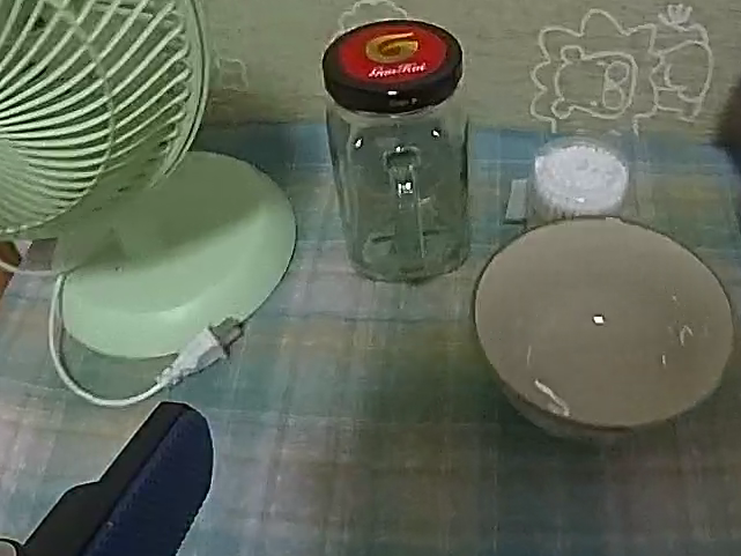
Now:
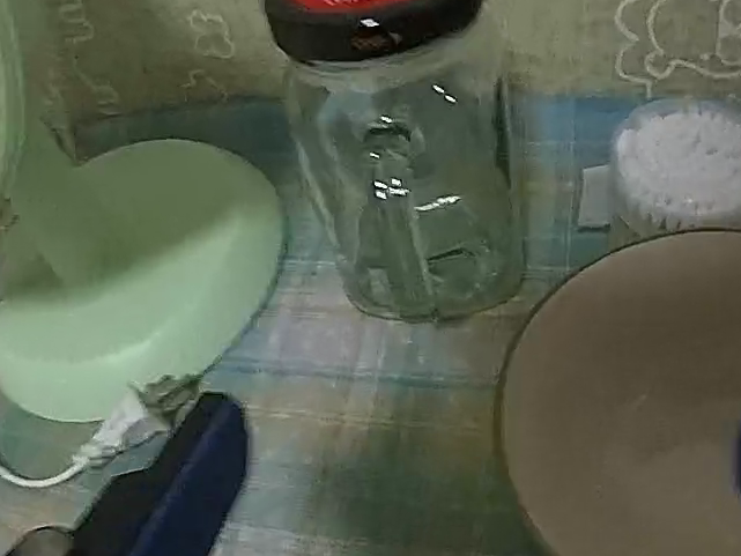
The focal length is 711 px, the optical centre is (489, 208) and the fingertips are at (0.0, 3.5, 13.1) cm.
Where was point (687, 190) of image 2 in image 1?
[579, 193]
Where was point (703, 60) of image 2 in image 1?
[592, 106]
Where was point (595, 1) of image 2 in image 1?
[519, 64]
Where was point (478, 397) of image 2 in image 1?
[445, 327]
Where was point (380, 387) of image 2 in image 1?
[376, 324]
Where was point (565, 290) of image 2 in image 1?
[498, 260]
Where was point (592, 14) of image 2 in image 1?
[517, 73]
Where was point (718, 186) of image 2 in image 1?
[599, 191]
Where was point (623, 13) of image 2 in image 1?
[537, 72]
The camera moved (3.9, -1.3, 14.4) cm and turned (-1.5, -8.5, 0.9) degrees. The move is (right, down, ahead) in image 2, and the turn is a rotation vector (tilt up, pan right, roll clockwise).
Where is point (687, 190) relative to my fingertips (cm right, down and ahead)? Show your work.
Same point in image 1: (579, 193)
Lens distortion: too large to triangulate
Depth by eye: about 22.9 cm
Right of the camera = (x - centre x) * depth / focal length = (687 - 489) * 22.9 / 711 = 6.4 cm
Down from the camera = (y - centre y) * depth / focal length = (190 - 208) * 22.9 / 711 = -0.6 cm
From the fingertips = (right, down, depth) - fingertips = (6.4, -0.6, 22.9) - (0.0, 3.5, 13.1) = (6.4, -4.1, 9.8) cm
Would closing now pinch that exact spot? no
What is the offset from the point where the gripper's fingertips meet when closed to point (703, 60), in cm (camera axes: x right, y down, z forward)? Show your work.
Same point in image 1: (592, 106)
Lens distortion: too large to triangulate
Depth by eye: about 34.2 cm
Right of the camera: about 10.8 cm
Down from the camera: about -7.4 cm
From the fingertips = (right, down, depth) - fingertips = (10.8, -7.4, 34.2) - (0.0, 3.5, 13.1) = (10.8, -10.9, 21.1) cm
Would closing now pinch that exact spot? no
